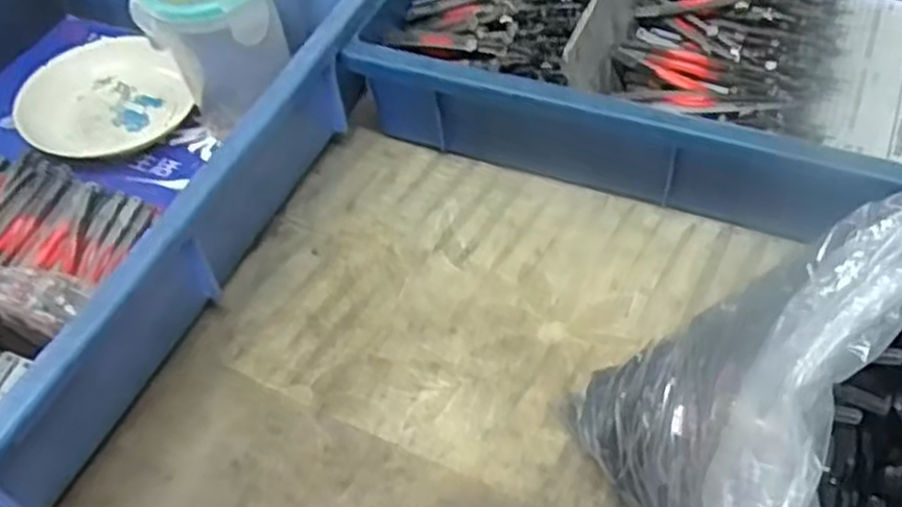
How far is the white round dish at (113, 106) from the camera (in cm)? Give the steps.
Opposite edges: (13, 100), (194, 100)
Physical size: about 12.2 cm
Apparent size = 194 - 13 = 181 px
Focal length: about 820 px
Depth = focal length * physical size / apparent size = 820 * 12.2 / 181 = 55.3 cm
